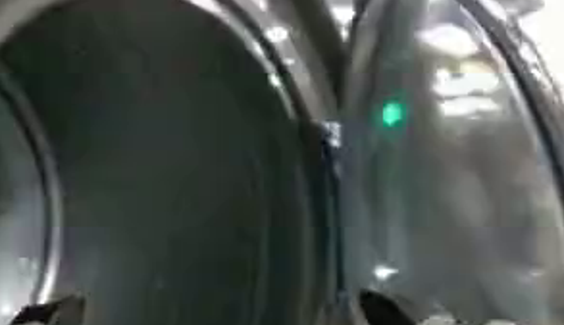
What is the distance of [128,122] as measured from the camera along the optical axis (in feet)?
1.636

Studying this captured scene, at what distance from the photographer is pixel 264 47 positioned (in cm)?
57.8

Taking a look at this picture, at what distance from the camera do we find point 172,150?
54.0 cm

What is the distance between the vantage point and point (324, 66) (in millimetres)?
626

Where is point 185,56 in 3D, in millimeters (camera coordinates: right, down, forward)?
(-80, -87, 519)

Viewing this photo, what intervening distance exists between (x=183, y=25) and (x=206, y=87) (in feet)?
0.216

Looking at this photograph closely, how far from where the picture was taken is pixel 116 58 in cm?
46.3

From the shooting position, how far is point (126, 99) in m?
0.488

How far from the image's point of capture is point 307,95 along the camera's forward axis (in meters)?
0.624

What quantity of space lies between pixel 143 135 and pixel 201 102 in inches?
2.51

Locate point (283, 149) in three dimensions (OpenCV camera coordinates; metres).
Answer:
(0.000, -0.013, 0.624)

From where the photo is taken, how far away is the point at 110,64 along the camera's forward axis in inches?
18.13

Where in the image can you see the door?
[466, 160]
